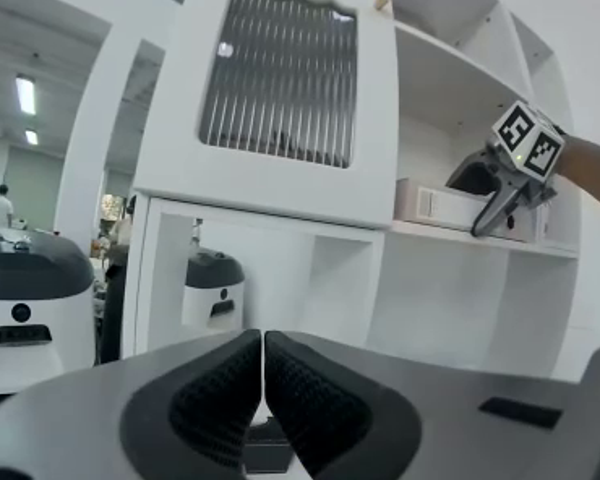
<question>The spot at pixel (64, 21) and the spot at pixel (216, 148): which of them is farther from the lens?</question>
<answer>the spot at pixel (64, 21)</answer>
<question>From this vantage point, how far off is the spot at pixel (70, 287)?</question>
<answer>approx. 53.6 cm</answer>
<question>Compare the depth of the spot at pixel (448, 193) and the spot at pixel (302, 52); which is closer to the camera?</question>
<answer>the spot at pixel (302, 52)</answer>
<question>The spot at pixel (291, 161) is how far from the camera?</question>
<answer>approx. 25.6 cm</answer>
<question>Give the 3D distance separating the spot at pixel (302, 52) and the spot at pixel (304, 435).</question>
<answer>approx. 35.0 cm</answer>
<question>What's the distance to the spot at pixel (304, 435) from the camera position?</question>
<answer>approx. 8.7 cm</answer>
